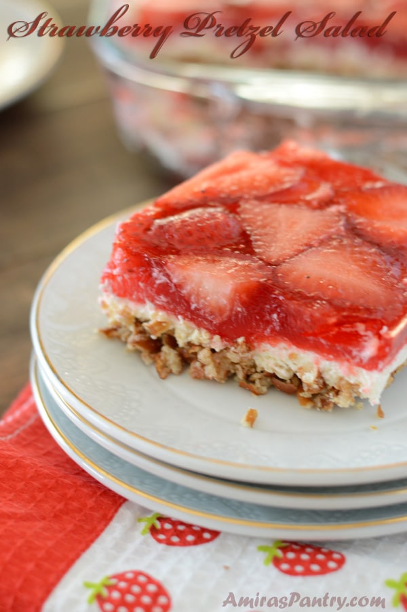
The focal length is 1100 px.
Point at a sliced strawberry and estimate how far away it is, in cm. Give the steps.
Position in the image: (235, 180)
Edges: (158, 200), (302, 169)
Span in the image = √((302 − 158)² + (200 − 169)²) = 147 px
Real span ≈ 3.6 cm
Distance from the camera = focal length × real span / span in the image = 1100 × 3.6 / 147 = 26.9 cm
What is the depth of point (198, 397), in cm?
23.5
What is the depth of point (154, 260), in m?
0.240
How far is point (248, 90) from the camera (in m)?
0.339
